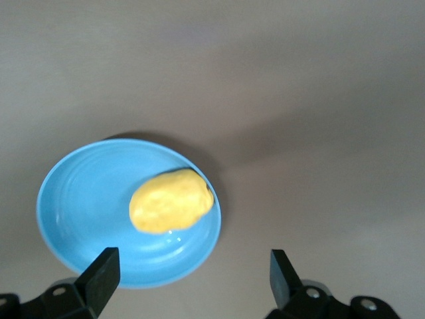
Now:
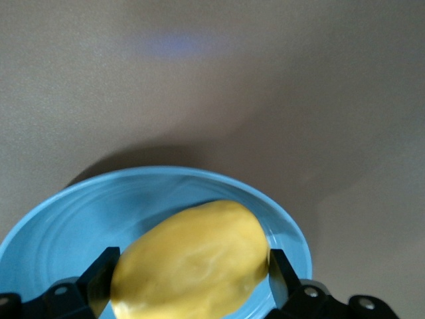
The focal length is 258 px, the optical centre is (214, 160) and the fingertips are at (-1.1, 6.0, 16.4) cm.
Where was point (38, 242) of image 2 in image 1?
[68, 173]
